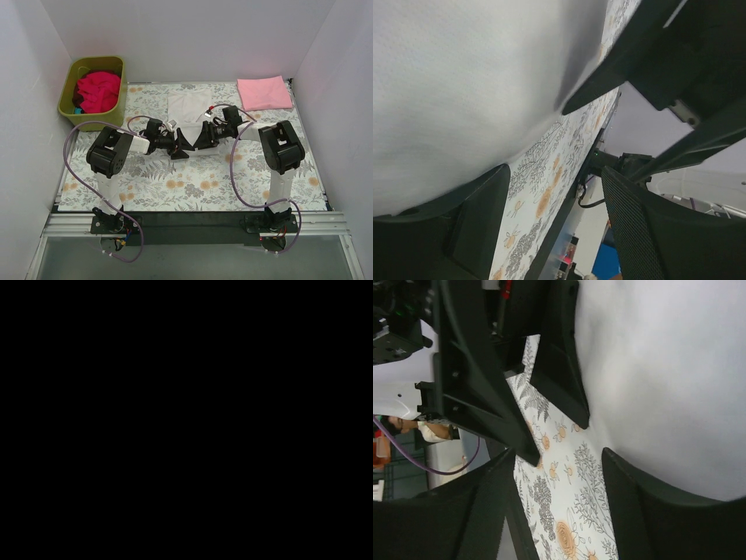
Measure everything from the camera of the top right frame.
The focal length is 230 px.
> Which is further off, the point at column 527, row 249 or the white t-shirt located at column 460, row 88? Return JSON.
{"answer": "point at column 527, row 249"}
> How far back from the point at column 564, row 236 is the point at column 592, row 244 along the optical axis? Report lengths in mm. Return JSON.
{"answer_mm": 1834}
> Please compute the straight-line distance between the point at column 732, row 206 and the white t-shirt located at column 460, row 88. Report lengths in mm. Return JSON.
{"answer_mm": 474}
